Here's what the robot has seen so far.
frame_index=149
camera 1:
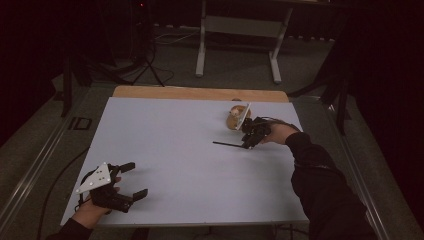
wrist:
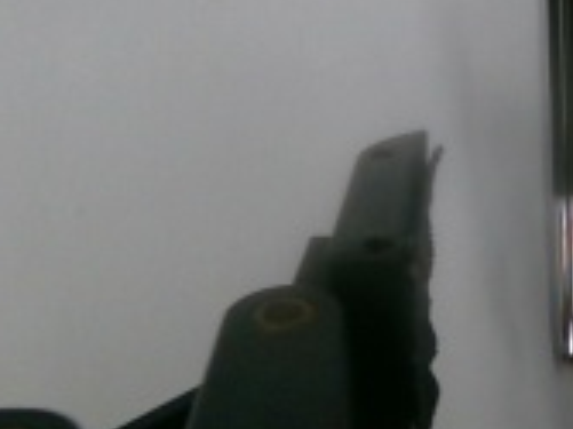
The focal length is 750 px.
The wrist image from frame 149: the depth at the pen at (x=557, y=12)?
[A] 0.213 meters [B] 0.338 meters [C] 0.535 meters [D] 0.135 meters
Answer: [D] 0.135 meters
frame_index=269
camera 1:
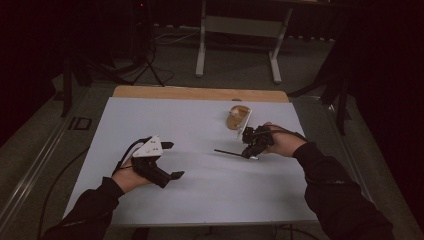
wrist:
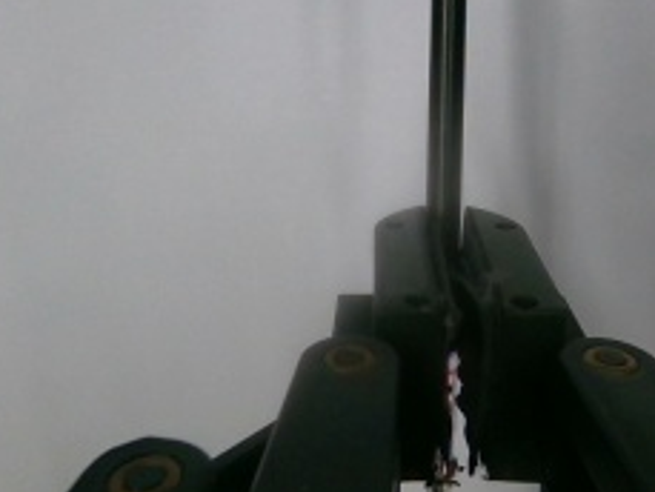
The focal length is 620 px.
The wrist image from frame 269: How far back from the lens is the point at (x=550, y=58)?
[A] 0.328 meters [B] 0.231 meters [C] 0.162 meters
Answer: [C] 0.162 meters
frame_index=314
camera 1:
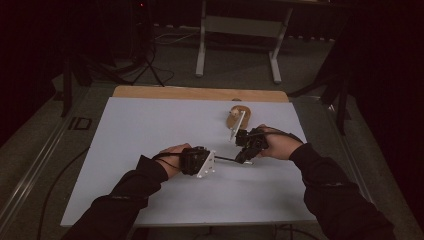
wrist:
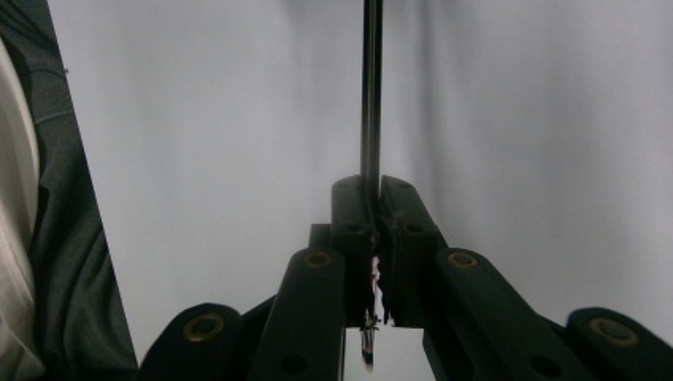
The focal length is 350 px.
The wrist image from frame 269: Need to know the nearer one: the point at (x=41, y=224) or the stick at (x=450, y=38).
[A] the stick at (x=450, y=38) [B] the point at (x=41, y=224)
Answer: [A] the stick at (x=450, y=38)
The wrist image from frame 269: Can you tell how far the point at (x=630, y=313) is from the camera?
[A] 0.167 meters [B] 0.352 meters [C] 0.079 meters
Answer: [A] 0.167 meters
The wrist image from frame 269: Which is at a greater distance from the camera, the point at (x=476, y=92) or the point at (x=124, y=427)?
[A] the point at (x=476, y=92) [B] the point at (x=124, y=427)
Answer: [B] the point at (x=124, y=427)
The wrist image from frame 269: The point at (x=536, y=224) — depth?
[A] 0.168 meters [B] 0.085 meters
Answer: [A] 0.168 meters
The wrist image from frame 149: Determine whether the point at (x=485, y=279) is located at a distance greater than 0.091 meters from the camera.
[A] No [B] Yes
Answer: [B] Yes
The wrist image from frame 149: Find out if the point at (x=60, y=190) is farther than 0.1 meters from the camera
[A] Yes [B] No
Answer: [A] Yes
